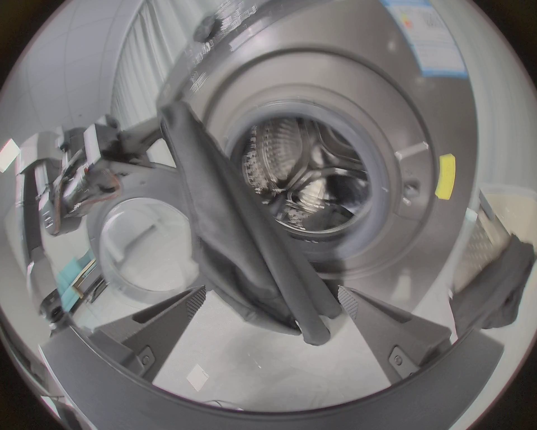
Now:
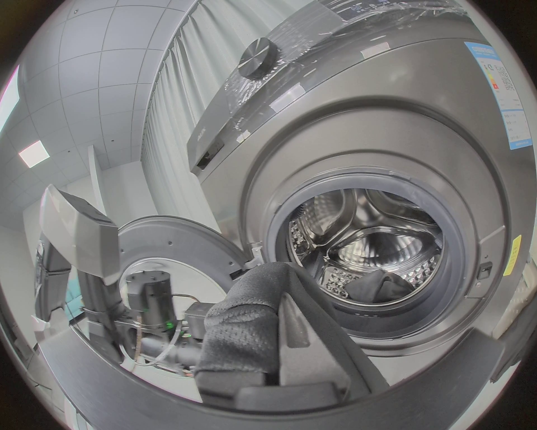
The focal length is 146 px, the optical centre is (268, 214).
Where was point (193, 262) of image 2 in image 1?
[164, 195]
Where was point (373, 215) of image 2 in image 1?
[327, 159]
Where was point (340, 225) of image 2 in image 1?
[299, 168]
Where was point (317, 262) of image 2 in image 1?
[277, 202]
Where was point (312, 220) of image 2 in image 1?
[274, 165]
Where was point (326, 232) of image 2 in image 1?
[288, 176]
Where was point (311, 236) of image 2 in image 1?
[275, 180]
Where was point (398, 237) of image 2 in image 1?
[352, 179]
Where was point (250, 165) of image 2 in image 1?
[204, 107]
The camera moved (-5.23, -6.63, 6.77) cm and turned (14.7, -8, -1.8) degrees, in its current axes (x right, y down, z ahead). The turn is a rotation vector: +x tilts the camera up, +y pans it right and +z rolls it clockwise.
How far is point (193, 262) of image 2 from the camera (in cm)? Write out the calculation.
Same point in image 1: (164, 195)
Lens distortion: too large to triangulate
Estimated depth ≈ 26.1 cm
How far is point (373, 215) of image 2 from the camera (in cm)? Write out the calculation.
Same point in image 1: (327, 159)
Lens distortion: too large to triangulate
Estimated depth ≈ 37.3 cm
